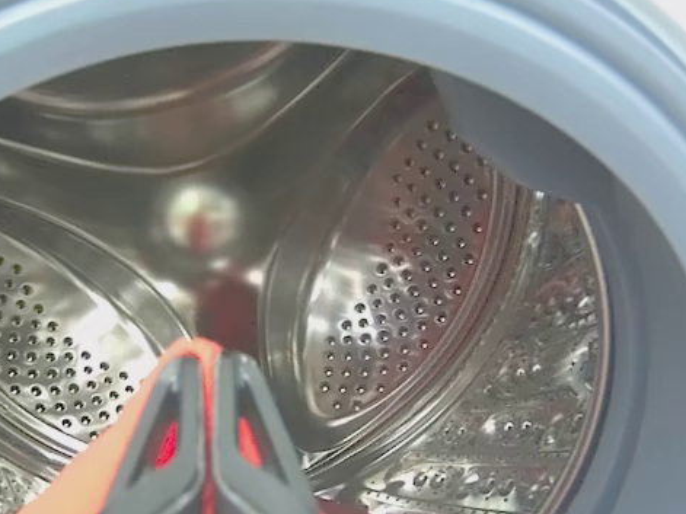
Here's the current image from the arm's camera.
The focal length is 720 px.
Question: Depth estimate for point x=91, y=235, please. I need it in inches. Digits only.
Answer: 21.4

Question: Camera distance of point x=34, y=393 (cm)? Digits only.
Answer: 58.3

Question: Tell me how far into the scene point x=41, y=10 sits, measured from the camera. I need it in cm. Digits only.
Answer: 14.8

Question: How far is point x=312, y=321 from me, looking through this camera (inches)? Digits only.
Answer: 24.0

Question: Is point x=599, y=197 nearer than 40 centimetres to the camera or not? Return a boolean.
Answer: True

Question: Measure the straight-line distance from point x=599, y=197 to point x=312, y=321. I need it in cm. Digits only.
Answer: 40.1

